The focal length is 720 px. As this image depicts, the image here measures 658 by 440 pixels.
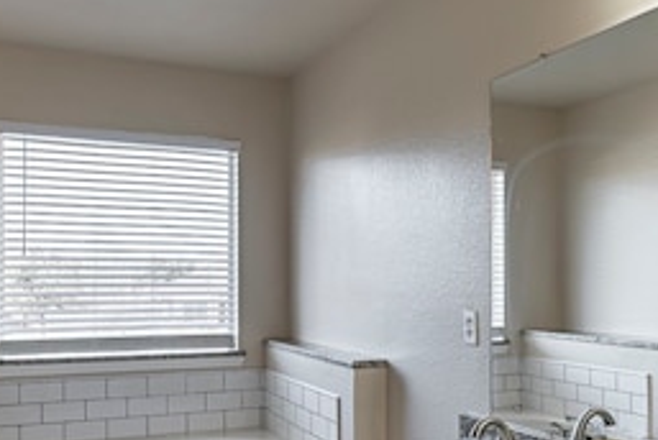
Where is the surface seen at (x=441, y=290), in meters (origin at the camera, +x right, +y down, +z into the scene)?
(0.42, 0.28, 2.69)

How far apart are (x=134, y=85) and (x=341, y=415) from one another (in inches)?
82.6

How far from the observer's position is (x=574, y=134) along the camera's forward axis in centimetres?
214

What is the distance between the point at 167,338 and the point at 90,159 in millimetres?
1045

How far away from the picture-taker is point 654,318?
5.87 feet

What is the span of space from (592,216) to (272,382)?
93.1 inches

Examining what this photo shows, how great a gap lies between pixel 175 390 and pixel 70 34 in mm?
1872

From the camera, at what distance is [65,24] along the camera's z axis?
3.43 metres

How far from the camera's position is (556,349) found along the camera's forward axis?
2.10 m

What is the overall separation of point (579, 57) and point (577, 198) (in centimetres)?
40

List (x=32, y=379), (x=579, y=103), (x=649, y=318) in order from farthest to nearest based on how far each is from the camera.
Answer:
(x=32, y=379)
(x=579, y=103)
(x=649, y=318)

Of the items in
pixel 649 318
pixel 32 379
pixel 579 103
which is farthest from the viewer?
pixel 32 379

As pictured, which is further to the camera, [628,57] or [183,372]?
[183,372]

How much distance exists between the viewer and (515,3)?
7.81 feet

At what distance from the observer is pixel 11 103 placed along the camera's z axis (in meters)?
3.72

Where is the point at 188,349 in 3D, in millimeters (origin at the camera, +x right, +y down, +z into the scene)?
(-788, 736, 3956)

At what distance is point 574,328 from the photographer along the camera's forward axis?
6.73 ft

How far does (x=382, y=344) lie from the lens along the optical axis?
309cm

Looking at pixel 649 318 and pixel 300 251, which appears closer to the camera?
pixel 649 318

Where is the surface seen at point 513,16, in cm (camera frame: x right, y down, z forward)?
(59, -64, 239)

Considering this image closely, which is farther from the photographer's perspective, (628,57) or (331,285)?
(331,285)

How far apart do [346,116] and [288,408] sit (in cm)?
153

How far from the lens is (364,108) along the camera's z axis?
3.35 m
